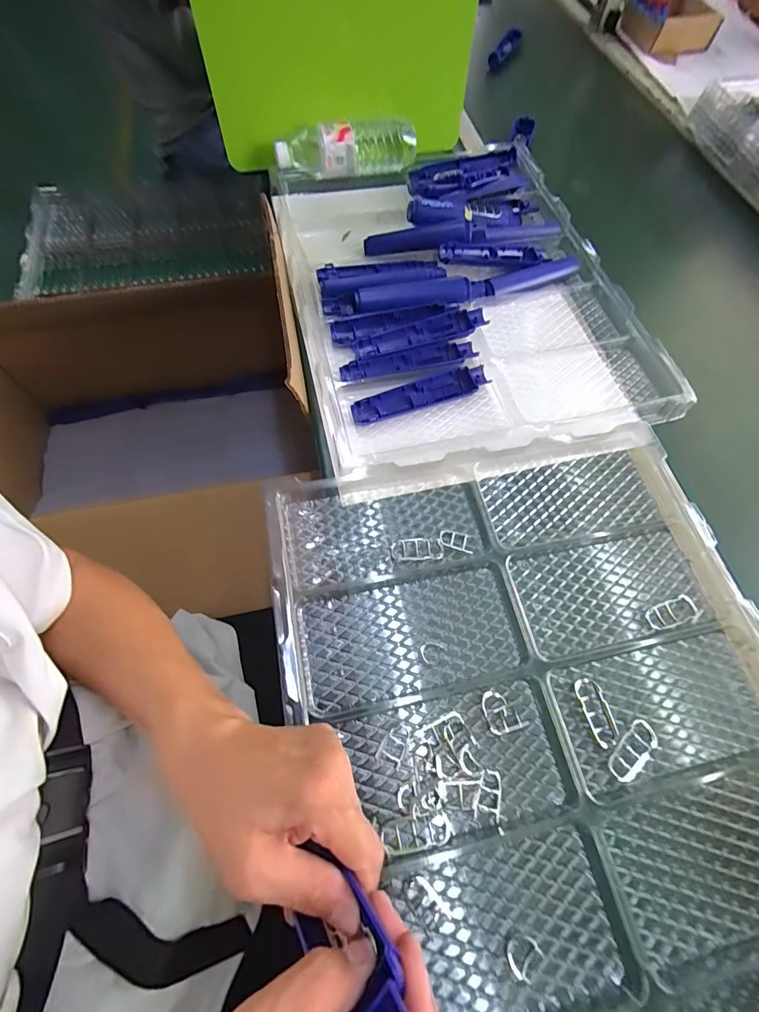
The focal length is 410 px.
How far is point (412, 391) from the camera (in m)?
0.475
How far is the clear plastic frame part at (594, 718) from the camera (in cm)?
35.6
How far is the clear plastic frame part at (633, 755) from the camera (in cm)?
34.3
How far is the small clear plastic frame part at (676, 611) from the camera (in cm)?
39.3
